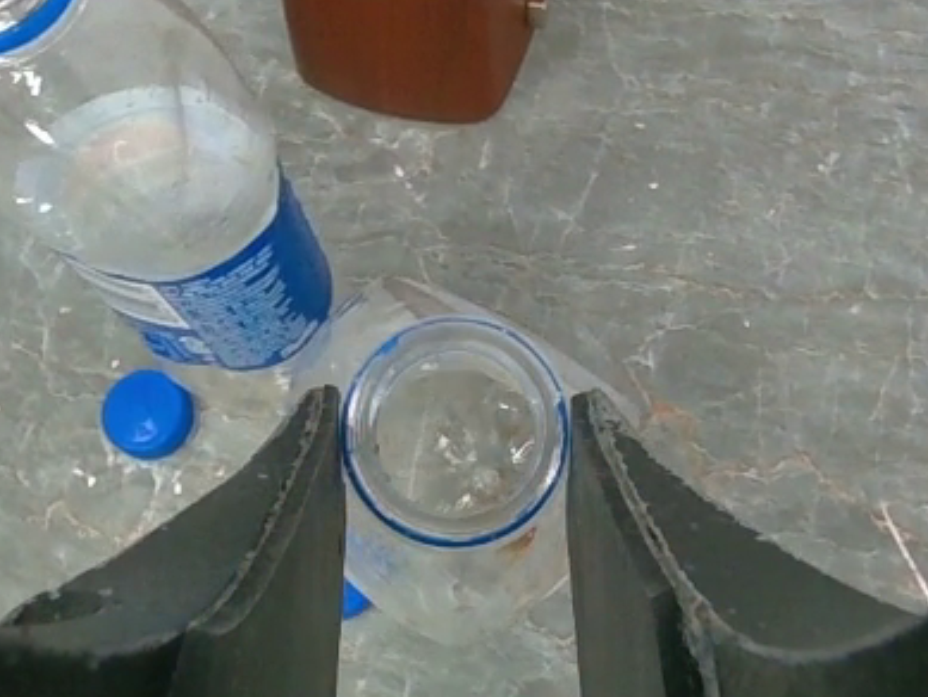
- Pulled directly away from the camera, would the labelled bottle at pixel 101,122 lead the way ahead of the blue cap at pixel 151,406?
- No.
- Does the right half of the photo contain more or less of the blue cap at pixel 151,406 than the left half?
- Less.
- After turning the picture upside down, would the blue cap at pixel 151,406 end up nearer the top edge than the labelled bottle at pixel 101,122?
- Yes.
